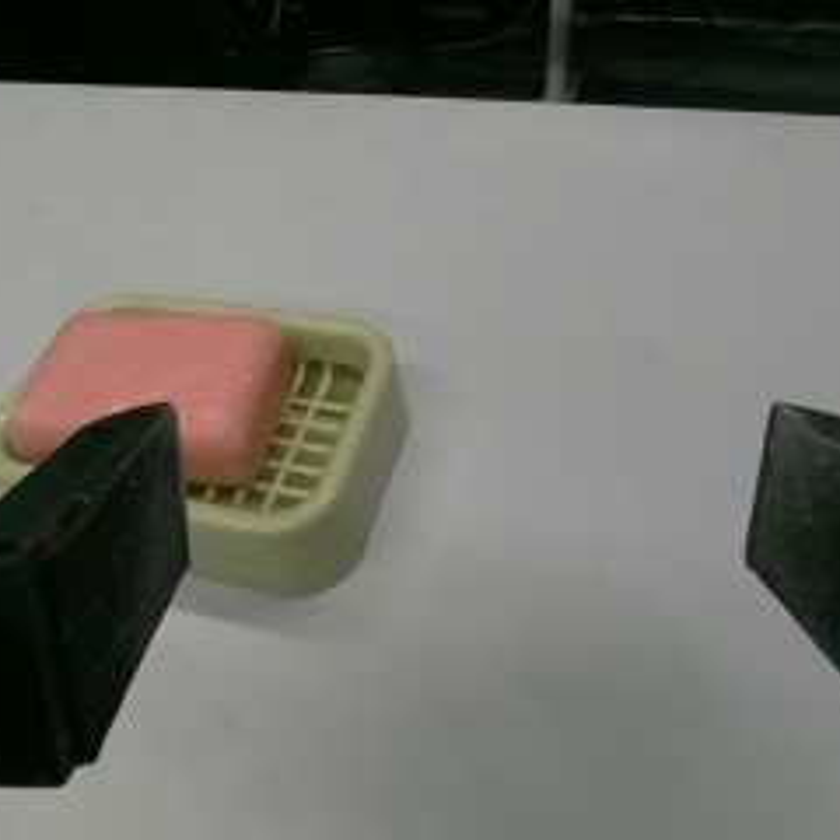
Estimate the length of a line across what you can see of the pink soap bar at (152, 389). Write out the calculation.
Real span ≈ 7.8 cm
Opposite edges: (31, 374), (281, 406)
Apparent span = √((281 − 31)² + (406 − 374)²) = 252 px
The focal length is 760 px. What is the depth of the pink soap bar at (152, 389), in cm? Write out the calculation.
Depth = focal length × real span / apparent span = 760 × 7.8 / 252 = 23.5 cm
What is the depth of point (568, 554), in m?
0.224
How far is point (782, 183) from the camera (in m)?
0.324
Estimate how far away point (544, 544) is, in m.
0.227
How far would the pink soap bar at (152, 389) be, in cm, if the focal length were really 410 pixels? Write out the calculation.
Depth = focal length × real span / apparent span = 410 × 7.8 / 252 = 12.7 cm
